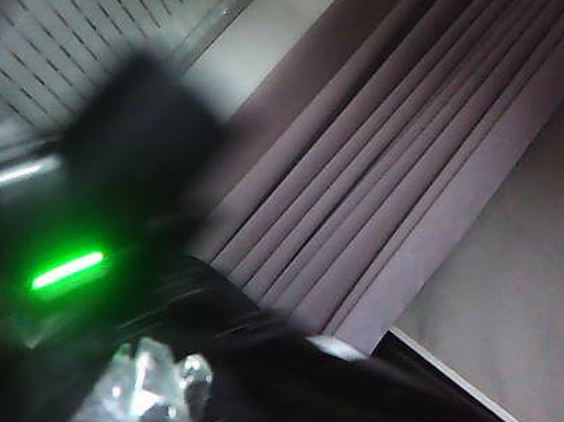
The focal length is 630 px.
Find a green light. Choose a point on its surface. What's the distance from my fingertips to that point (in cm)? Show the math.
Where the fingertips would meet: pixel (129, 381), depth ≈ 9.5 cm
Green light: pixel (72, 267), depth ≈ 21.3 cm
Ahead = object depth - fingertip depth = 21.3 - 9.5 = 11.8 cm
Right of the fingertips ≈ -3.1 cm
Down from the fingertips ≈ 0.9 cm
Straight-line distance = √(ahead² + right² + down²) = √(11.8² + (-3.1)² + 0.9²) = 12.2 cm
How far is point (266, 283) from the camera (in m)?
1.405
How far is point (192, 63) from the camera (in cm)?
176.2
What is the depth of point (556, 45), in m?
1.360
